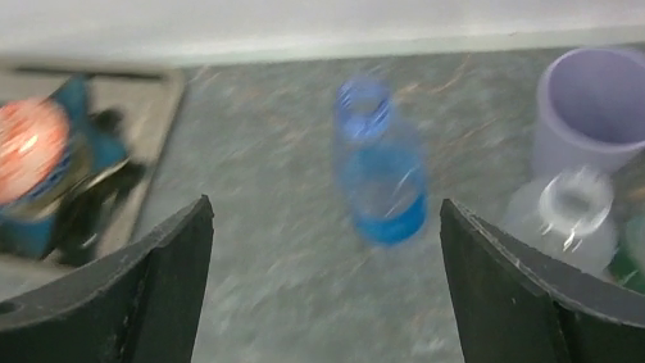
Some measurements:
| TCP to the blue-tinted bottle located at [377, 146] along tool axis | 12 centimetres |
| the blue-tinted bottle located at [377, 146] side relative to gripper (left/right) | right |
| the lilac cup located at [608, 101] left/right of gripper | right |
| the lilac cup located at [608, 101] depth along approach from the fingertips | 20 centimetres |
